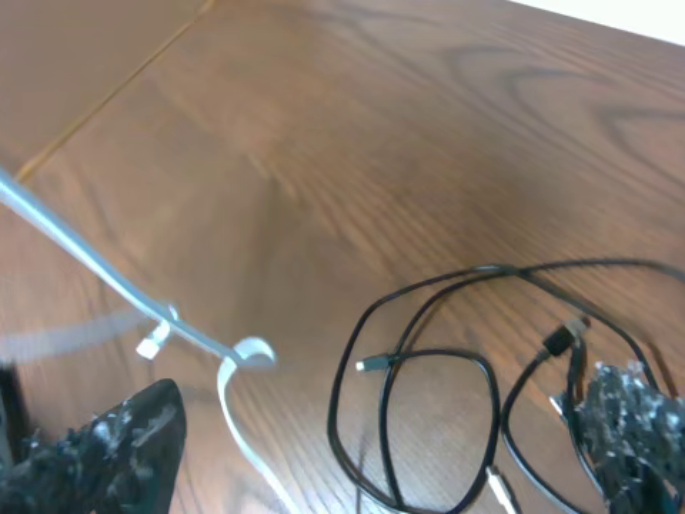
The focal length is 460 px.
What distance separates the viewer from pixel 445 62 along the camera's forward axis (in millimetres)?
531

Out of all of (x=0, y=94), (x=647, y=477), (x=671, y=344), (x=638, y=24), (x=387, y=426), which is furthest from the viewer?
(x=0, y=94)

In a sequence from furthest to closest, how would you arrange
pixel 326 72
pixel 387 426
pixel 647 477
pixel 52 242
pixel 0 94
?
1. pixel 0 94
2. pixel 52 242
3. pixel 326 72
4. pixel 387 426
5. pixel 647 477

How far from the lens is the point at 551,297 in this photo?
0.359 metres

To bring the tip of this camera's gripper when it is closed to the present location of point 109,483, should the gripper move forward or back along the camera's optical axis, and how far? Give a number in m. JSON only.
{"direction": "back", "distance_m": 0.021}

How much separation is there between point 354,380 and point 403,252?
126mm

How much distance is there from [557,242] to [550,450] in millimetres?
165

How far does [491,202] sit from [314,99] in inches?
11.41

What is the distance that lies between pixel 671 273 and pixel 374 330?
0.781ft

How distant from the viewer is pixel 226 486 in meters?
0.402

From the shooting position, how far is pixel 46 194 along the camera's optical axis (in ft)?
2.506

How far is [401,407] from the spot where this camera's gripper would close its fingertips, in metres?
0.291

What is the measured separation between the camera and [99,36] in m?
0.778

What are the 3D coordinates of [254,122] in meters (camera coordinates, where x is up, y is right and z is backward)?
(0.181, -0.116, -0.629)

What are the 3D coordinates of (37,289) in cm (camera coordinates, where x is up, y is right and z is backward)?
(-4.4, -41.3, -65.4)

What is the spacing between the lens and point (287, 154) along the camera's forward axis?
1.869 feet

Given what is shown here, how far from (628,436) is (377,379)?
1.055 feet

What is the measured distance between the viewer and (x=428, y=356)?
0.380 meters

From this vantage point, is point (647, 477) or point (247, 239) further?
point (247, 239)

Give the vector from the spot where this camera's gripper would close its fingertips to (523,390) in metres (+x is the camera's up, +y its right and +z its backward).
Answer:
(-0.065, 0.129, -0.242)

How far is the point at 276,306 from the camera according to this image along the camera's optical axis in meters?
0.470

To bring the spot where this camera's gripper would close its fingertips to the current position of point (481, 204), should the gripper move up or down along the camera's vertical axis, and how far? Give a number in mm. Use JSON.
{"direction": "up", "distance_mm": 83}

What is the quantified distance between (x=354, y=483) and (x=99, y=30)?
2.610 feet

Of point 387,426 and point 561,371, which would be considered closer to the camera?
point 561,371

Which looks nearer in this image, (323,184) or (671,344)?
(671,344)

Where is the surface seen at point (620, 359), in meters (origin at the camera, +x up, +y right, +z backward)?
(-0.073, 0.199, -0.318)

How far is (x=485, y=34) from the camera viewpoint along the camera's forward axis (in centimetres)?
52.6
